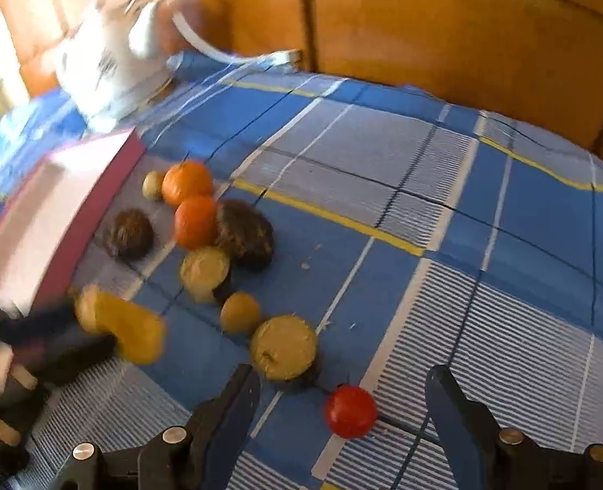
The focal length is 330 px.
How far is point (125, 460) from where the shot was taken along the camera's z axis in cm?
6.5

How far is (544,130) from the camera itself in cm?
28.6

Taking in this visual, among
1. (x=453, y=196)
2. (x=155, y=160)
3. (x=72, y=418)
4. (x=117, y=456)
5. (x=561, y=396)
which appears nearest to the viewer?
(x=117, y=456)

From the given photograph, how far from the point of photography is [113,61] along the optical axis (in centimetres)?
33.2

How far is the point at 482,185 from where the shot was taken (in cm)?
24.0

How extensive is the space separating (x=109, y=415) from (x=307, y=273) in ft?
0.528

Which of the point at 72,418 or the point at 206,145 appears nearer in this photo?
the point at 72,418

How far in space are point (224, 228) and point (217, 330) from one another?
0.061 meters

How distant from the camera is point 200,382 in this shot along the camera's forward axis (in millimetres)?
173

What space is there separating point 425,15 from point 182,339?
39.2 cm

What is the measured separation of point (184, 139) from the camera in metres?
0.326

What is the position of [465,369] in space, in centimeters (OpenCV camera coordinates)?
(9.0, 6.8, 15.7)

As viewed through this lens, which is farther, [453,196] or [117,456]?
[453,196]

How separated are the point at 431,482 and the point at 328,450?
0.056 metres

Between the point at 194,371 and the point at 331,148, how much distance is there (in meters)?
0.213

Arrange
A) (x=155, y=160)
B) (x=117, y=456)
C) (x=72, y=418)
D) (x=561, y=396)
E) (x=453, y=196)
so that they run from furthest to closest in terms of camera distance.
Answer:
1. (x=155, y=160)
2. (x=453, y=196)
3. (x=72, y=418)
4. (x=561, y=396)
5. (x=117, y=456)

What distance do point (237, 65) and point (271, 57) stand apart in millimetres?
84

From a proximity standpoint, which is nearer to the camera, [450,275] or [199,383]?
[199,383]

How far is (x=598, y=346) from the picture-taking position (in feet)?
0.473

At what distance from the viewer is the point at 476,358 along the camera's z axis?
0.526ft

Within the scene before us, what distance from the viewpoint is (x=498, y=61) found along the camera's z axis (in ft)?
0.912

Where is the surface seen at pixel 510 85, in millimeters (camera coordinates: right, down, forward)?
(228, -192, 288)

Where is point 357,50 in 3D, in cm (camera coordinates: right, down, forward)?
(6.4, -25.3, 36.8)
